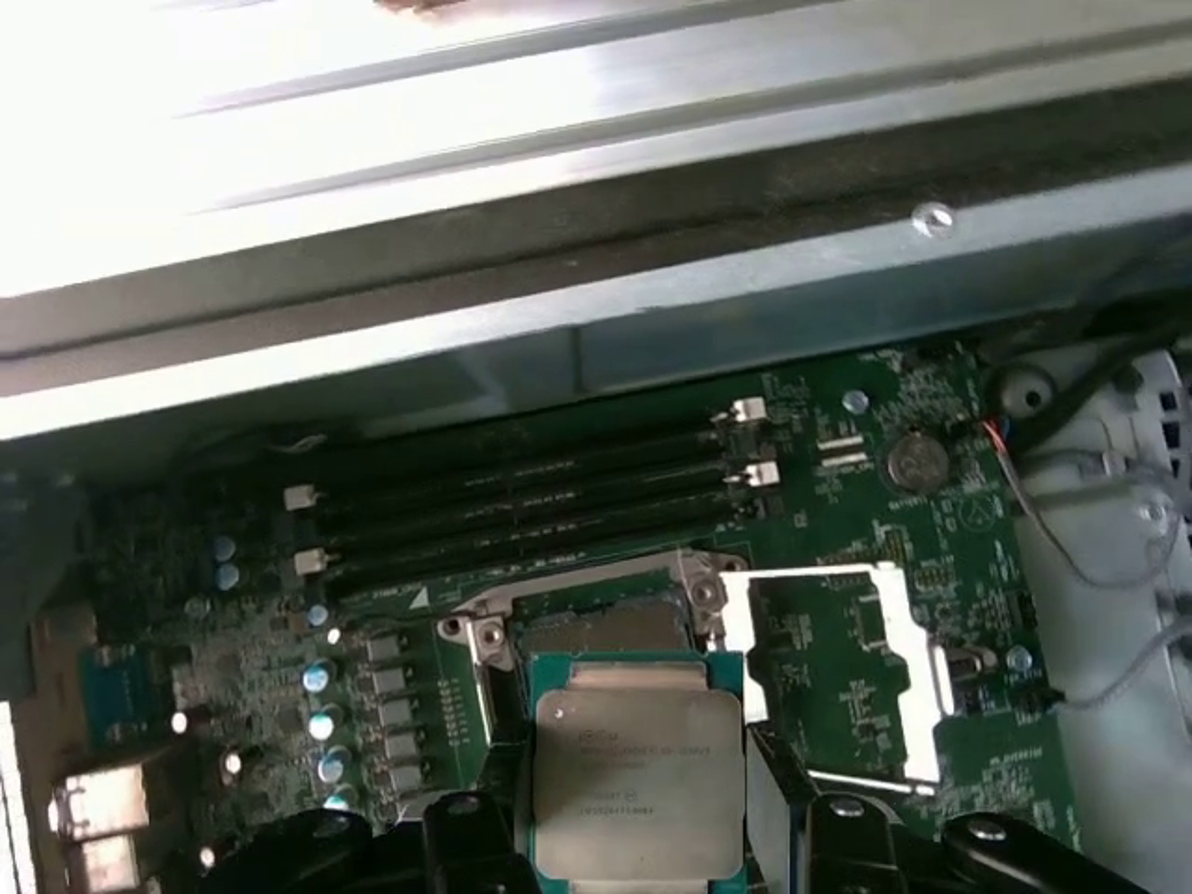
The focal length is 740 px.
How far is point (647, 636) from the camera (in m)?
0.240
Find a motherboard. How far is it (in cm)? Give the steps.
Location: (311, 613)
Edge pixels: (92, 591), (1029, 595)
Size in the image = sqrt((1029 - 92)**2 + (595 - 591)**2) = 937 px
True size ~ 30.5 cm
Depth = focal length * true size / size in the image = 740 * 30.5 / 937 = 24.1 cm
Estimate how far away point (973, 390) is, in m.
0.250
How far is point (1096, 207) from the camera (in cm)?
9.9
